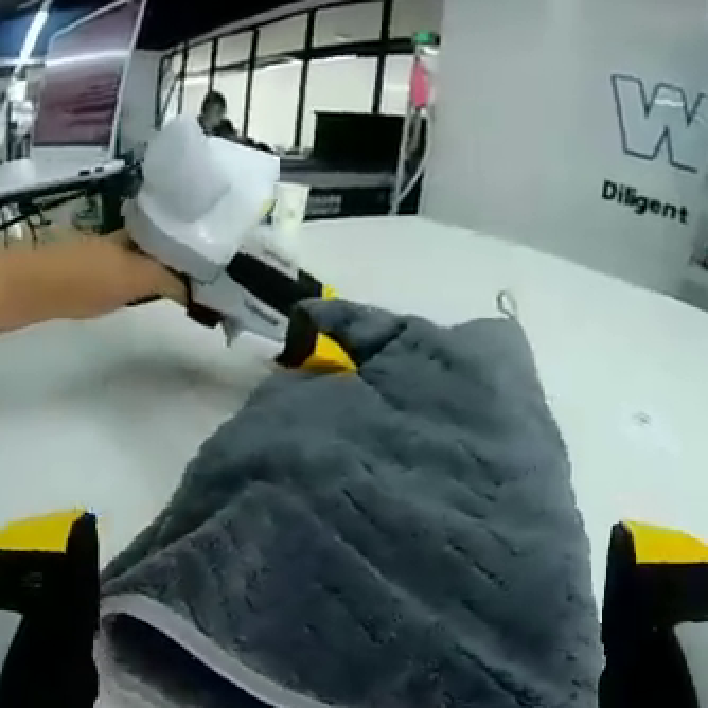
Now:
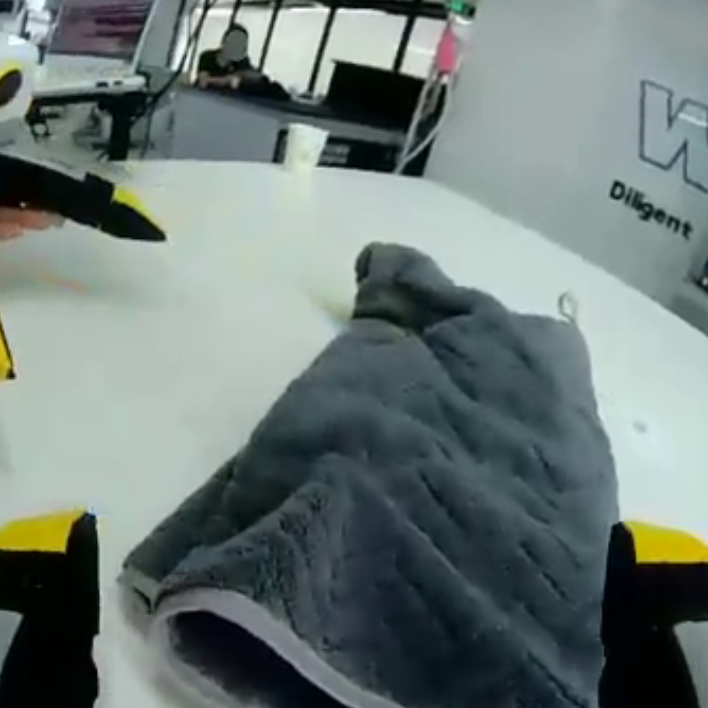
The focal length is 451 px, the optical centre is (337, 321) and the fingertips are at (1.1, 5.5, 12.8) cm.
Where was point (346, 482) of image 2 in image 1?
[266, 504]
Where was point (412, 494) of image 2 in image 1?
[336, 510]
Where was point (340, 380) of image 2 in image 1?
[268, 415]
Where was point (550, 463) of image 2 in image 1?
[483, 458]
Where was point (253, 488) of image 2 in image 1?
[185, 520]
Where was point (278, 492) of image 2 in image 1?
[202, 519]
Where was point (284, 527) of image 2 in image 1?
[193, 543]
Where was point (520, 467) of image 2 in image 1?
[456, 468]
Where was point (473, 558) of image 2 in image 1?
[398, 560]
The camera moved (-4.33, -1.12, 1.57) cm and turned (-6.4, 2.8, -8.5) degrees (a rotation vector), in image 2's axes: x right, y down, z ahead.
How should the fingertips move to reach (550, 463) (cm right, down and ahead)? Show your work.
In image 1: (483, 458)
Lens distortion: too large to triangulate
Depth by eye ~ 20.0 cm
Right of the camera ~ 10.6 cm
Down from the camera ~ 7.1 cm
From the fingertips = (right, down, depth) - fingertips = (10.6, 7.1, 20.0) - (1.1, 5.5, 12.8) = (9.5, 1.6, 7.2) cm
Would closing now pinch that exact spot? no
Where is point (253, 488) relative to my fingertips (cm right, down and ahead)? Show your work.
In image 1: (185, 520)
Lens distortion: too large to triangulate
Depth by eye ~ 15.5 cm
Right of the camera ~ -3.1 cm
Down from the camera ~ 6.1 cm
From the fingertips = (right, down, depth) - fingertips = (-3.1, 6.1, 15.5) - (1.1, 5.5, 12.8) = (-4.2, 0.6, 2.7) cm
Would closing now pinch that exact spot? no
